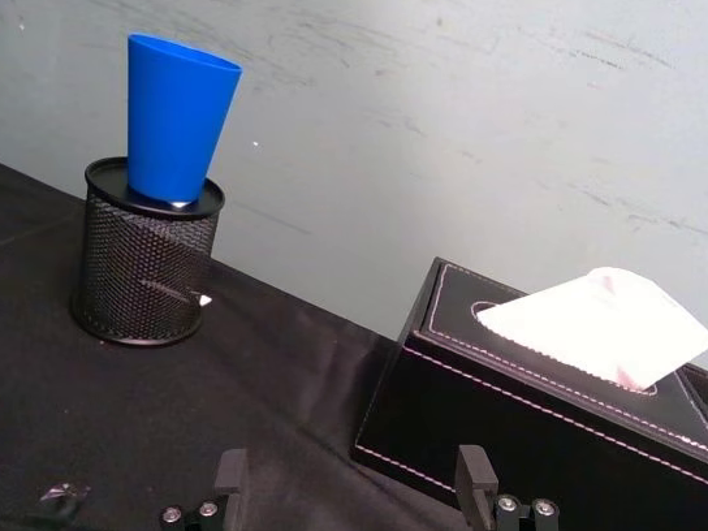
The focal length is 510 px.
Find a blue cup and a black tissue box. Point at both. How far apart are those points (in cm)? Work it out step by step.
Blue cup: pixel (181, 86), depth ~ 26.3 cm
Black tissue box: pixel (635, 467), depth ~ 25.4 cm
Gap across the image ~ 30.0 cm
Depth gap = 26.3 - 25.4 = 0.9 cm
Straight-line distance = sqrt(gap across the image**2 + depth gap**2) = sqrt(30.0**2 + 0.9**2) = 30.0 cm
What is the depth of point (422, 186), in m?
0.631
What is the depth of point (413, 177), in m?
0.632
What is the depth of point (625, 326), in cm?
29.5
